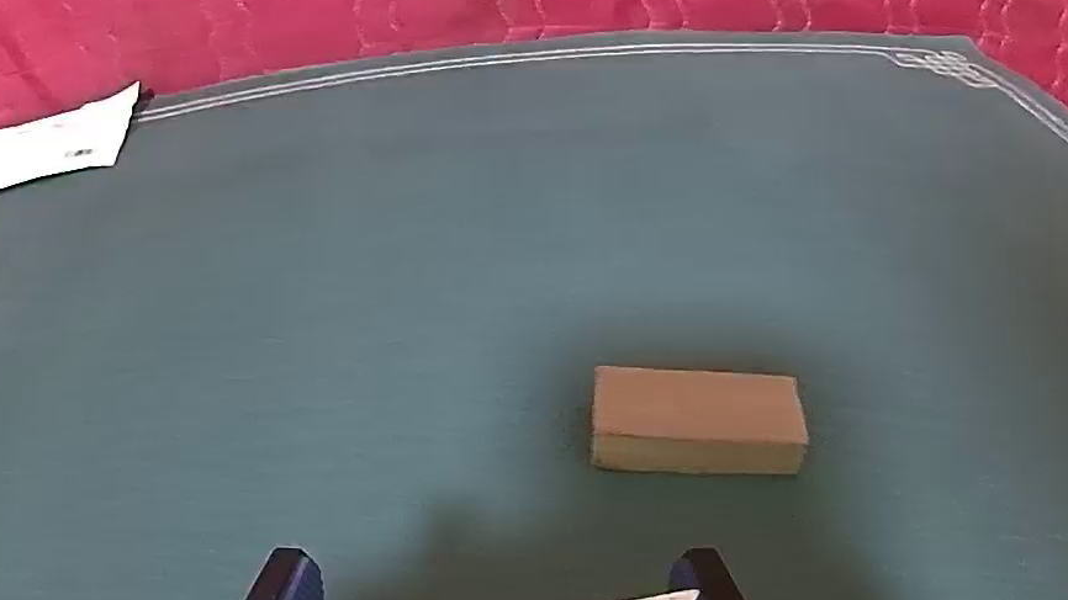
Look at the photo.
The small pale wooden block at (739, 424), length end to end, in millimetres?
about 60 millimetres
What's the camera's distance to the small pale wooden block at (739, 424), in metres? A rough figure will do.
about 0.20 metres
